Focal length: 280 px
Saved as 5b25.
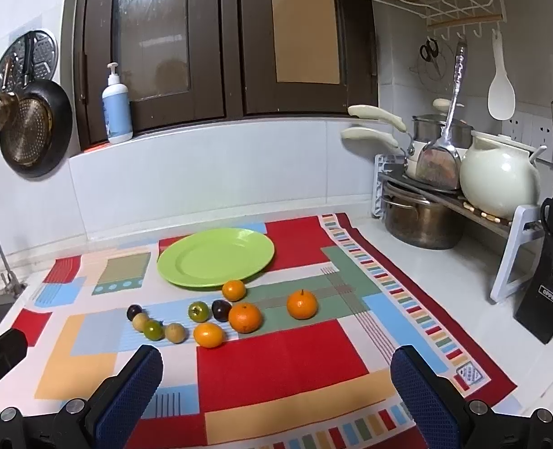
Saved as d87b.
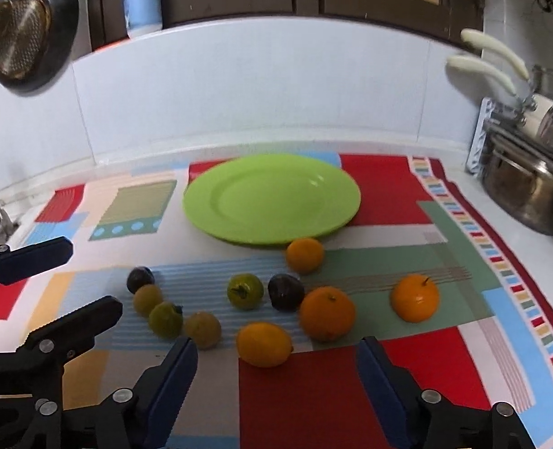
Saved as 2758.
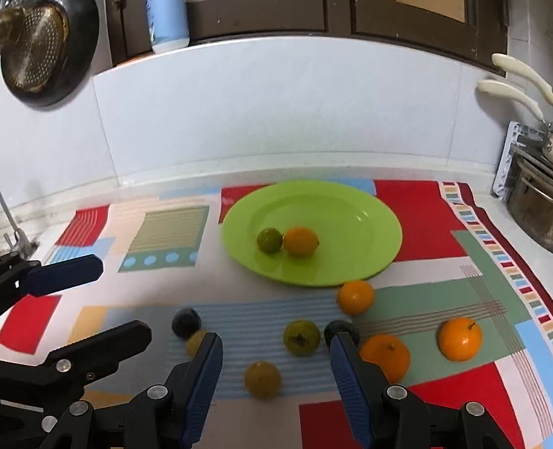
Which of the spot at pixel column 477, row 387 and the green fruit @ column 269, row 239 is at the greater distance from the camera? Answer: The green fruit @ column 269, row 239.
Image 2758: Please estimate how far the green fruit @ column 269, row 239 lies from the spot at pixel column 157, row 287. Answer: 5.4 inches.
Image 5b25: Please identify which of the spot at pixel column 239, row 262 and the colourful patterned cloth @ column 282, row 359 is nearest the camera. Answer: The colourful patterned cloth @ column 282, row 359.
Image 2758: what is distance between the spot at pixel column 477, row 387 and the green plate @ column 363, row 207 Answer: 10.6 inches.
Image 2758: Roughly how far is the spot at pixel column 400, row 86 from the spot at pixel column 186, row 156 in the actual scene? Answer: 13.9 inches.
